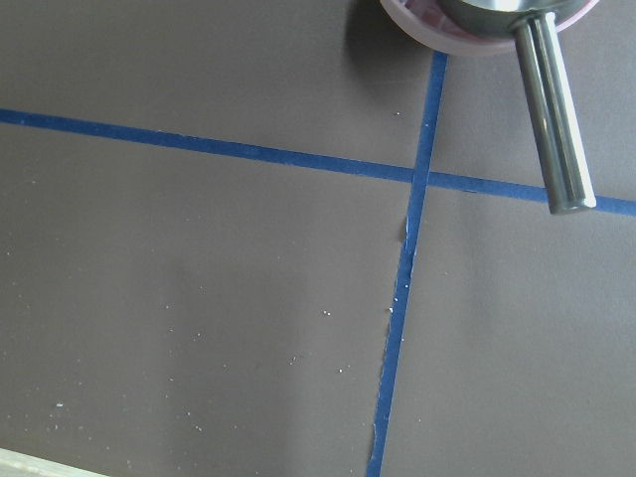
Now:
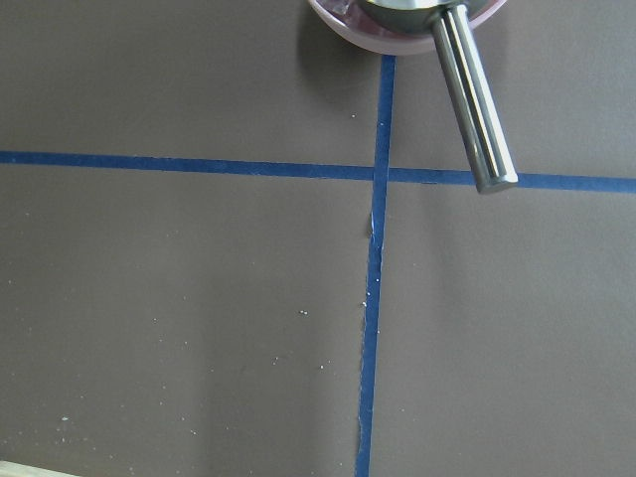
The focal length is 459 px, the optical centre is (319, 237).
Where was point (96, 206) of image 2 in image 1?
[112, 181]
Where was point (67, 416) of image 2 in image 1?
[62, 403]
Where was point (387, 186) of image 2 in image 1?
[425, 190]
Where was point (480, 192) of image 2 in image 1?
[553, 213]
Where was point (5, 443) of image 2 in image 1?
out of view
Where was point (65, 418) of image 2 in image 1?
[59, 405]
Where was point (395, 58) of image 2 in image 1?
[447, 56]
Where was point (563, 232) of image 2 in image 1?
[598, 254]
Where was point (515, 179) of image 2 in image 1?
[594, 204]
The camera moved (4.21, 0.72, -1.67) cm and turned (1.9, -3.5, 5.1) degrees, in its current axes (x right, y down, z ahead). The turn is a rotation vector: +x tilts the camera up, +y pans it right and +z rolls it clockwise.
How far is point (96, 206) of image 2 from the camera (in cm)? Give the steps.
Same point in image 1: (112, 181)
Lens distortion: small
With the camera's turn undone = (112, 181) rotated by (-1.9, 3.5, -5.1) degrees = (142, 214)
Disparity in x = 142 - 96 = 46 px
Pixels from centre = 142 - 319 = -177 px
Depth = (focal length * move right - pixels from centre * move ahead) / disparity = (459 * 4.21 - (-177) * (-1.67)) / 46 = (1932.39 - 295.59) / 46 = 1636.8 / 46 = 35.6 cm
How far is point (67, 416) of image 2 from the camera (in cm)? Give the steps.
Same point in image 1: (62, 403)
Lens distortion: small
With the camera's turn undone = (62, 403) rotated by (-1.9, 3.5, -5.1) degrees = (110, 436)
Disparity in x = 110 - 67 = 43 px
Pixels from centre = 110 - 319 = -209 px
Depth = (focal length * move right - pixels from centre * move ahead) / disparity = (459 * 4.21 - (-209) * (-1.67)) / 43 = (1932.39 - 349.03) / 43 = 1583.36 / 43 = 36.8 cm
